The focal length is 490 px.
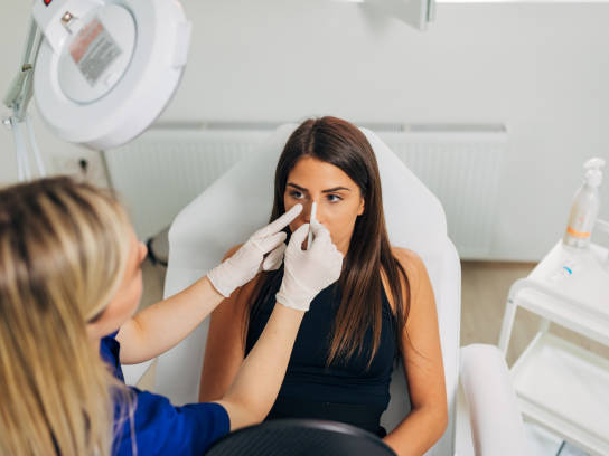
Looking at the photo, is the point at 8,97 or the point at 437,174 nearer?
the point at 8,97

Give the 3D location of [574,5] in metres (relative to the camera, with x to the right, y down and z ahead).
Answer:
(0.98, -0.81, 1.77)

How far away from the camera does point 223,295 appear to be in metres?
1.06

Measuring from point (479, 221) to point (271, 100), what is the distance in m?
1.06

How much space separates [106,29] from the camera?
0.70m

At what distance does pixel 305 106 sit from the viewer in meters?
2.09

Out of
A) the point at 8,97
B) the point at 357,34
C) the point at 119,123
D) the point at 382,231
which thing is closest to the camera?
the point at 119,123

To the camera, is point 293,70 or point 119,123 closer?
point 119,123

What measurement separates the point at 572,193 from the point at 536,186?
0.53 feet

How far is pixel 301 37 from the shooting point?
6.35ft

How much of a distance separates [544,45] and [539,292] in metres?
1.02

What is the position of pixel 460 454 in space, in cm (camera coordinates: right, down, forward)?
(33, 48, 103)

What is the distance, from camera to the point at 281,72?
79.4 inches

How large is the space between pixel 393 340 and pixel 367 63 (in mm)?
1217

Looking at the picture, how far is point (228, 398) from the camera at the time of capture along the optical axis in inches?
33.9

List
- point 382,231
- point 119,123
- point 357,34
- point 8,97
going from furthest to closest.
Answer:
point 357,34, point 382,231, point 8,97, point 119,123

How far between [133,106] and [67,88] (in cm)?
16

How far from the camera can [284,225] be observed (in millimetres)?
1056

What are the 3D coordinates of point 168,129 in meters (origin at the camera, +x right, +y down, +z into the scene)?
(-0.59, -0.43, 2.14)

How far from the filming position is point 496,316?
7.07 ft

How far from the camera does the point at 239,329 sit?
4.04ft

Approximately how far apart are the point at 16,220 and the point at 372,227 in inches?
32.3

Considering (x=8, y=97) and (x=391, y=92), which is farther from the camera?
(x=391, y=92)
